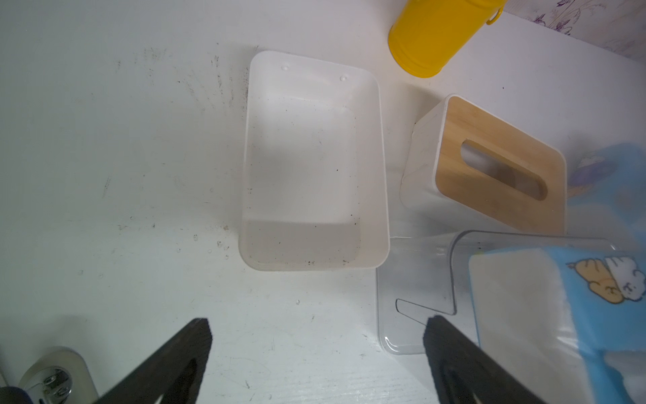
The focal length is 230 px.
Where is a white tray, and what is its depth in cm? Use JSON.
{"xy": [315, 204], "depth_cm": 24.6}
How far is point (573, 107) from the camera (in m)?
0.396
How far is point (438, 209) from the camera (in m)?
0.248
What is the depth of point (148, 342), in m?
0.189
